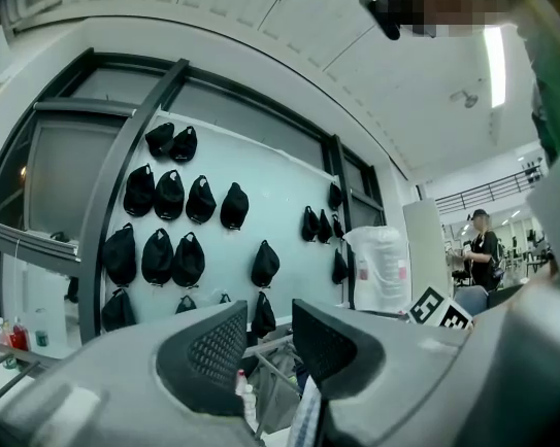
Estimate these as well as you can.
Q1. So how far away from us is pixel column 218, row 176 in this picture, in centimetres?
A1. I'd say 86.9 centimetres.

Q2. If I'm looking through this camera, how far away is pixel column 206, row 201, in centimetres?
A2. I'd estimate 73.3 centimetres.

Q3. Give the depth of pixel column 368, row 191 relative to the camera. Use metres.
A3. I'd say 2.134 metres.

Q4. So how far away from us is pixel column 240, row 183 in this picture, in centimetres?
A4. About 94.5 centimetres.

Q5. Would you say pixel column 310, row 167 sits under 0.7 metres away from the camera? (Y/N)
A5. N.

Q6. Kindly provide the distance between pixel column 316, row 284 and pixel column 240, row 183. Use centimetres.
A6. Around 90.5 centimetres.

